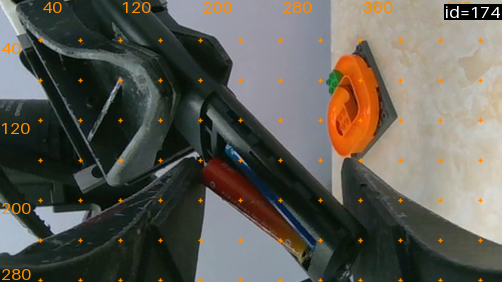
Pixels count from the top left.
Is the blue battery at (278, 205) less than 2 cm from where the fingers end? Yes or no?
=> no
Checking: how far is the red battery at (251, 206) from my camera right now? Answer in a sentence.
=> The depth is 12.7 cm.
